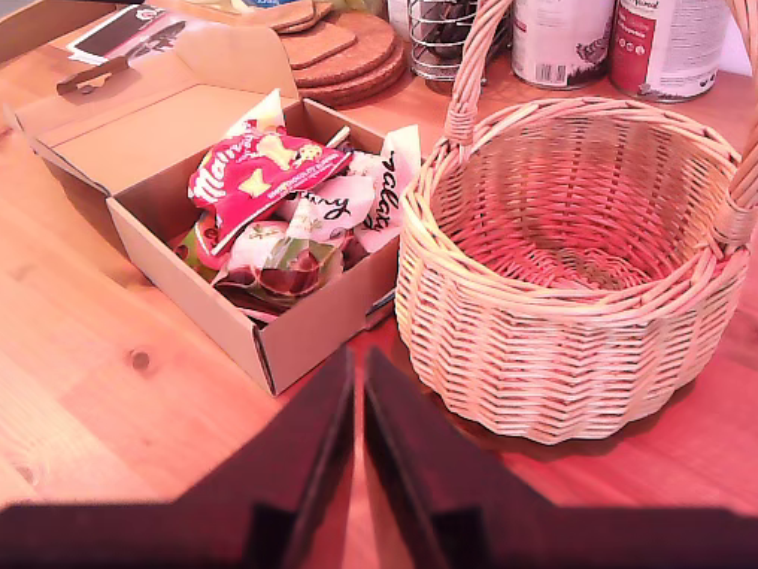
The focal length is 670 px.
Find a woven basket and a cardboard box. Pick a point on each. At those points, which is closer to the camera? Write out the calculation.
Woven basket: at (578, 359), depth ~ 33.1 cm
Cardboard box: at (308, 327), depth ~ 42.6 cm
Compare the depths: 33.1 < 42.6
Closer: woven basket
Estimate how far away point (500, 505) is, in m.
0.077
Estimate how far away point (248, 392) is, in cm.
44.3
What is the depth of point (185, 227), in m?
0.578
